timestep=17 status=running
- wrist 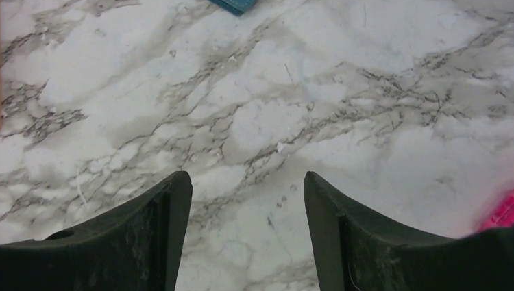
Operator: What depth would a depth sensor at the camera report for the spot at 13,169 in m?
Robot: around 0.290 m
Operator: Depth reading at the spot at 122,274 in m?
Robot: around 0.077 m
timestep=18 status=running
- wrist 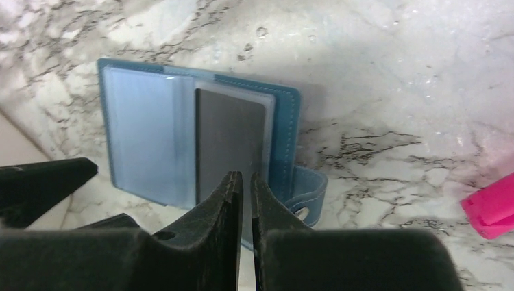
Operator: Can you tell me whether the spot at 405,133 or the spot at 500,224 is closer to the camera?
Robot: the spot at 500,224
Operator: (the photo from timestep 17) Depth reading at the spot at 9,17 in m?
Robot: around 0.300 m
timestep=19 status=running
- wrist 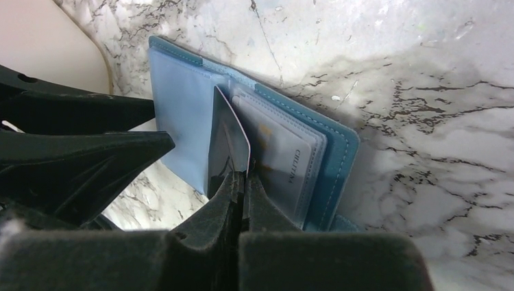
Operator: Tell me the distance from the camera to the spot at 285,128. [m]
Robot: around 0.132 m
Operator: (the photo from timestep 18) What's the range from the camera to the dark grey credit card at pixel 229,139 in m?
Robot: around 0.172 m
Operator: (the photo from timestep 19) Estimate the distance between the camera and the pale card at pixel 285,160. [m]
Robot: around 0.137 m
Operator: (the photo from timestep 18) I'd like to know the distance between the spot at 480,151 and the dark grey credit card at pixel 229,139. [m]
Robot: around 0.127 m
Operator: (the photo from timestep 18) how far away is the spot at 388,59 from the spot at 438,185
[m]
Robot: around 0.070 m
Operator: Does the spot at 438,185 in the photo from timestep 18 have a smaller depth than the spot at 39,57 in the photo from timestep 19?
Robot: yes
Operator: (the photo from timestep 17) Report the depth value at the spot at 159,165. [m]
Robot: around 0.272 m
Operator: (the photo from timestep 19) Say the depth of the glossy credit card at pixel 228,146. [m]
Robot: around 0.164 m
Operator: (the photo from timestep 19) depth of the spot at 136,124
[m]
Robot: around 0.215 m
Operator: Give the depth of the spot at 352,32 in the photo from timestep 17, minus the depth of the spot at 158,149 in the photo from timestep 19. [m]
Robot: 0.063 m
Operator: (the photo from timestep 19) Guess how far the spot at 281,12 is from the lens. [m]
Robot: around 0.127 m
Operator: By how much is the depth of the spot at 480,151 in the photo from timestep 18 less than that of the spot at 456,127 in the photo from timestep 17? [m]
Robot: 0.102 m
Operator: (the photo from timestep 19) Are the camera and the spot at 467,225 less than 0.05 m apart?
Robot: no
